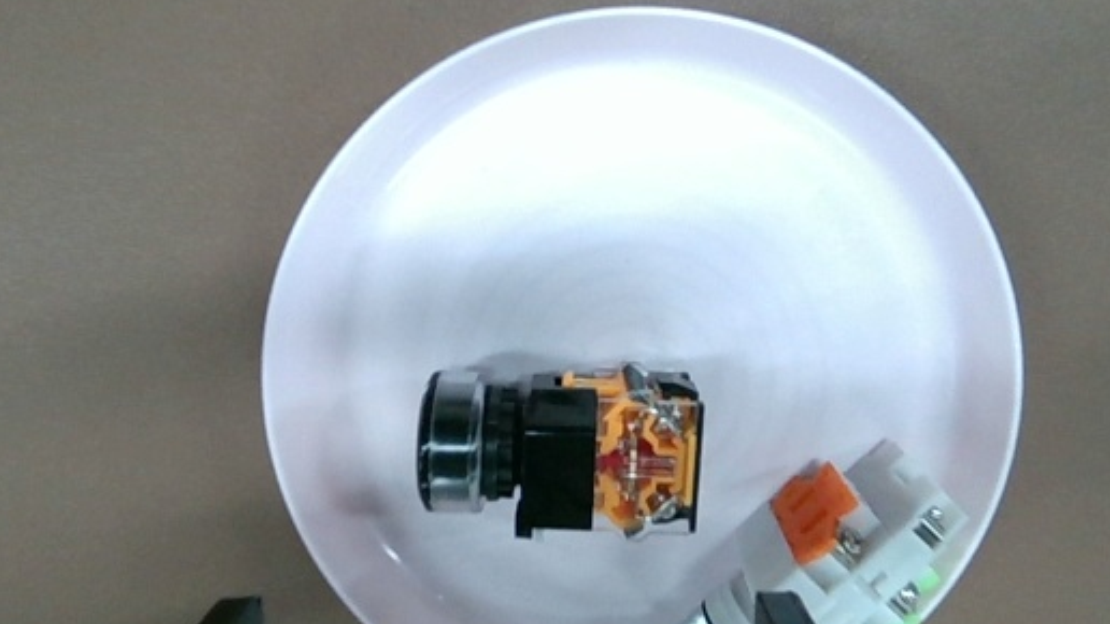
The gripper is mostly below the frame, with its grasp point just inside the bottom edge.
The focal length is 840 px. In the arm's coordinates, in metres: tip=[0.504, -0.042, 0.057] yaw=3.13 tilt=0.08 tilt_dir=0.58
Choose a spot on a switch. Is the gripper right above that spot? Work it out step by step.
Switch: at (560, 457)
Where the gripper would land: (527, 532)
Gap right in the image ≈ 0.008 m
Gap up in the image ≈ 0.019 m
Image right, in the arm's axes = (cos(yaw), sin(yaw)) = (cos(3.13), sin(3.13)) = (-1.000, 0.012)
Image up, in the arm's axes = (-sin(yaw), cos(yaw)) = (-0.012, -1.000)
Move = gap right × image right + gap up × image up = 0.008 × (-1.000, 0.012) + 0.019 × (-0.012, -1.000) = (-0.008, -0.019) m
Target = tip + move = (0.504, -0.042) + (-0.008, -0.019) = (0.496, -0.061) m
Distance to move = √((-0.008)² + (-0.019)²) = 0.021 m
Lined up (within 0.02 m)? 0.021 ≥ 0.02, so no
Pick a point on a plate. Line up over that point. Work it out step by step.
Plate: at (646, 199)
Where the gripper would land: (527, 532)
Gap right in the image ≈ 0.029 m
Gap up in the image ≈ 0.078 m
Image right, in the arm's axes = (cos(yaw), sin(yaw)) = (cos(3.13), sin(3.13)) = (-1.000, 0.012)
Image up, in the arm's axes = (-sin(yaw), cos(yaw)) = (-0.012, -1.000)
Move = gap right × image right + gap up × image up = 0.029 × (-1.000, 0.012) + 0.078 × (-0.012, -1.000) = (-0.030, -0.078) m
Target = tip + move = (0.504, -0.042) + (-0.030, -0.078) = (0.474, -0.120) m
Distance to move = √((-0.030)² + (-0.078)²) = 0.084 m
Lined up to begin with (within 0.02 m)? 0.084 ≥ 0.02, so no
